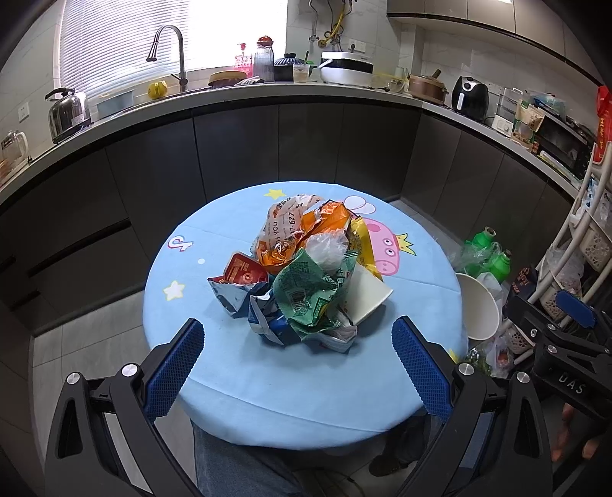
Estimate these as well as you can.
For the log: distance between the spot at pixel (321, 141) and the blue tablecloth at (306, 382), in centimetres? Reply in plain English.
Straight-line distance, the spot at pixel (321, 141) to the blue tablecloth at (306, 382): 103.9 centimetres.
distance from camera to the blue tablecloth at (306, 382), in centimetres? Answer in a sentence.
The range from the camera to the blue tablecloth at (306, 382) is 25.0 centimetres.
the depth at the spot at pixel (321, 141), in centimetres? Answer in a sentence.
Seen from the camera, the spot at pixel (321, 141) lies at a depth of 101.5 centimetres.
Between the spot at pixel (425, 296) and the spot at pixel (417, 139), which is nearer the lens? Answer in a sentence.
Weighing the spot at pixel (417, 139) against the spot at pixel (425, 296) for camera distance, the nearer is the spot at pixel (425, 296).
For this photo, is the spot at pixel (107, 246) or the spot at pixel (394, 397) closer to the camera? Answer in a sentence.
Of the spot at pixel (107, 246) and the spot at pixel (394, 397), the shallower in depth is the spot at pixel (394, 397).
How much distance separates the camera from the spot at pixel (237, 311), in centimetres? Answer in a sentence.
The range from the camera to the spot at pixel (237, 311) is 30.6 centimetres.
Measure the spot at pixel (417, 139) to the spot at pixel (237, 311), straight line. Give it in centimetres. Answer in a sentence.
In the real scene, the spot at pixel (417, 139) and the spot at pixel (237, 311) are separated by 161.8 centimetres, point to point.
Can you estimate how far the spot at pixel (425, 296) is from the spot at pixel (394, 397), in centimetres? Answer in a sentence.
From the spot at pixel (394, 397) to the spot at pixel (425, 296) it is 17.8 centimetres.
